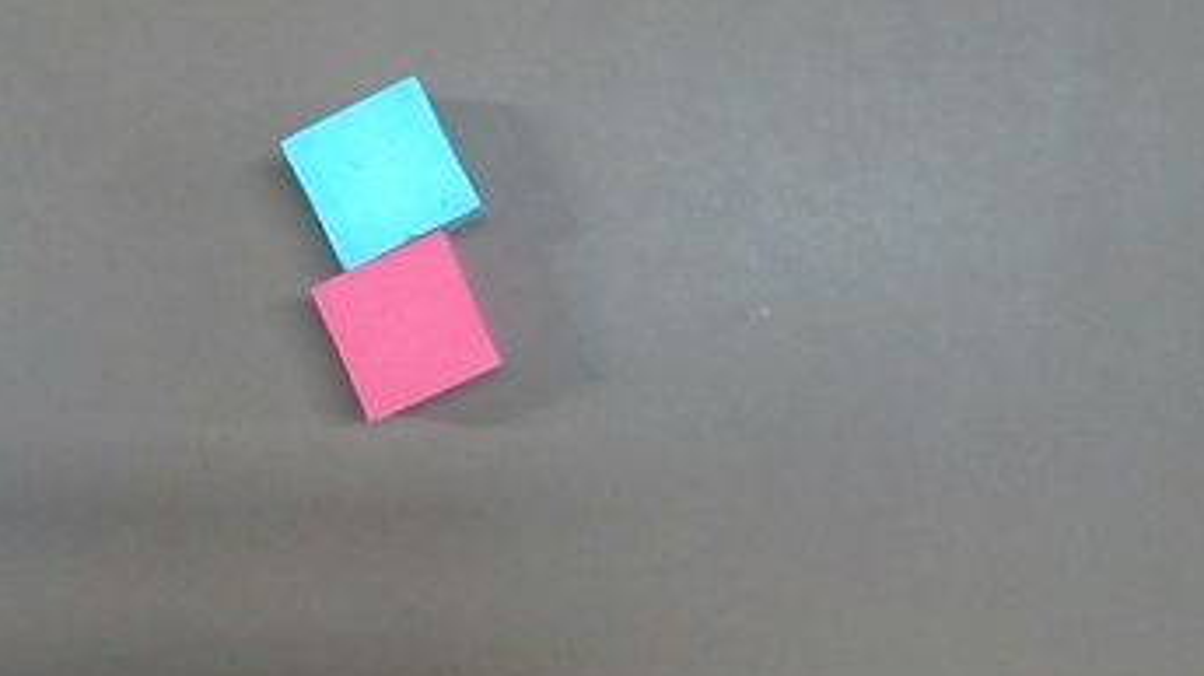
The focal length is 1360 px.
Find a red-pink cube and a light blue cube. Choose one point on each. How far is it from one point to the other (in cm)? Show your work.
Red-pink cube: at (404, 320), depth ≈ 54.9 cm
Light blue cube: at (383, 176), depth ≈ 54.3 cm
Gap across the image ≈ 5.8 cm
Depth gap = 54.9 - 54.3 = 0.6 cm
Distance = sqrt(gap across the image^2 + depth gap^2) = sqrt(5.8^2 + 0.6^2) = 5.8 cm
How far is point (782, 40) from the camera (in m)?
0.591
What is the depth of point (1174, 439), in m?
0.606
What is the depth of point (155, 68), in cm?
59.6
